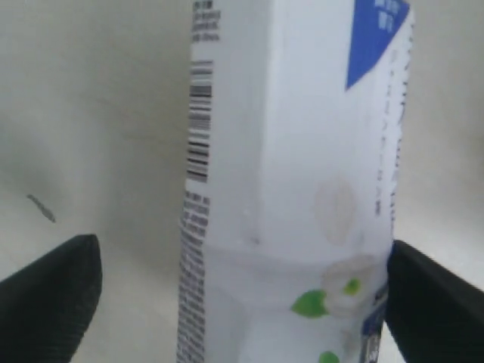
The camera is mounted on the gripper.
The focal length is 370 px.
> Where does the label sit laterally compared with the fingertips? I need it in cm.
0.9 centimetres right.
